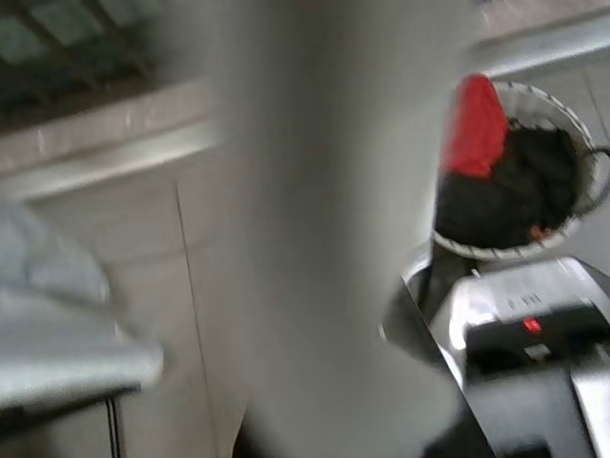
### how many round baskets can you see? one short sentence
There is one round basket.

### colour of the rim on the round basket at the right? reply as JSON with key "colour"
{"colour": "white"}

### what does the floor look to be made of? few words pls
grey tiles

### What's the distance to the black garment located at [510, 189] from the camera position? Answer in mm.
Looks like 885 mm.

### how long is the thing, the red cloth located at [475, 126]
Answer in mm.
Around 186 mm, longest side.

